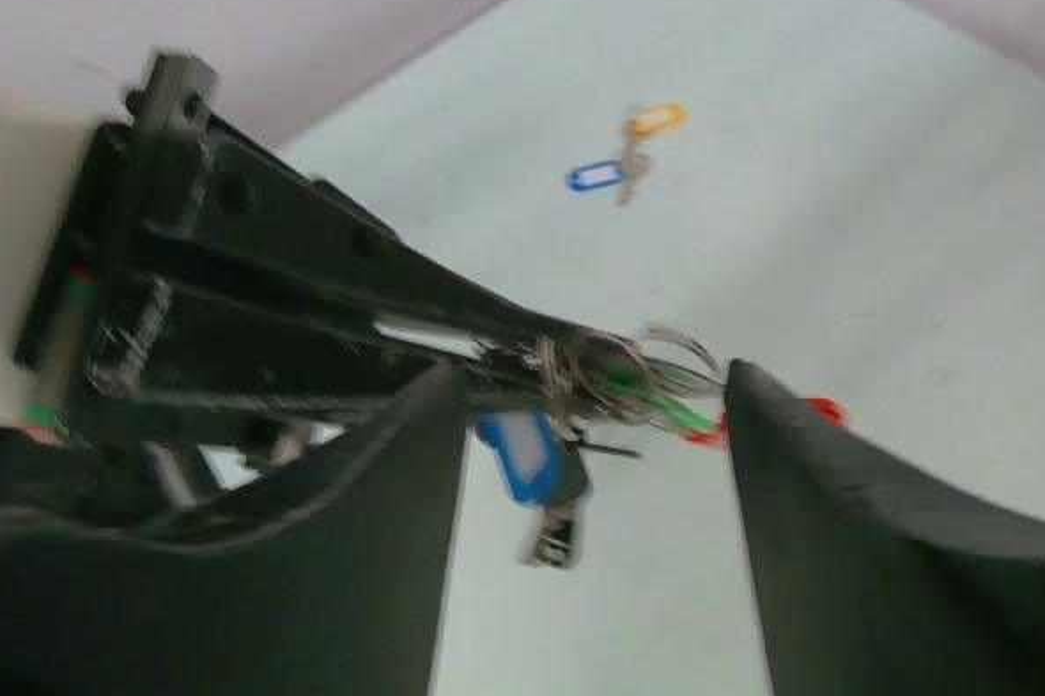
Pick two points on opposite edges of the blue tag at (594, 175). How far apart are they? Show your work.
Actual size ≈ 4.7 cm
Edge pixels: (566, 183), (621, 169)
Size in pixels = sqrt((621 - 566)^2 + (183 - 169)^2) = 57 px
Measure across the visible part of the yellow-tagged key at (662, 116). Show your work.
Actual size ≈ 4.9 cm
Edge pixels: (630, 127), (684, 109)
Size in pixels = sqrt((684 - 630)^2 + (127 - 109)^2) = 57 px
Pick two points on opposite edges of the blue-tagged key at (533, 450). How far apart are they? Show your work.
Actual size ≈ 1.9 cm
Edge pixels: (501, 467), (556, 438)
Size in pixels = sqrt((556 - 501)^2 + (467 - 438)^2) = 62 px
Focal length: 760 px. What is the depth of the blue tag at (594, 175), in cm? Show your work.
Depth = focal length * actual size / size in pixels = 760 * 4.7 / 57 = 62.7 cm
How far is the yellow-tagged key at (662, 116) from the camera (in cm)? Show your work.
Depth = focal length * actual size / size in pixels = 760 * 4.9 / 57 = 65.3 cm
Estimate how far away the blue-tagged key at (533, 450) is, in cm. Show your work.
Depth = focal length * actual size / size in pixels = 760 * 1.9 / 62 = 23.3 cm
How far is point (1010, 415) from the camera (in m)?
0.490
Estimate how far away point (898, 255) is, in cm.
56.0
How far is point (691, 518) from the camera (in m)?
0.486
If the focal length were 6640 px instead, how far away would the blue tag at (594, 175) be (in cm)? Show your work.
Depth = focal length * actual size / size in pixels = 6640 * 4.7 / 57 = 547.5 cm
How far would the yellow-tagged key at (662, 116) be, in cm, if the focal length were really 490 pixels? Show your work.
Depth = focal length * actual size / size in pixels = 490 * 4.9 / 57 = 42.1 cm
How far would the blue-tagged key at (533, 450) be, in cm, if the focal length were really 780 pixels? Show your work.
Depth = focal length * actual size / size in pixels = 780 * 1.9 / 62 = 23.9 cm
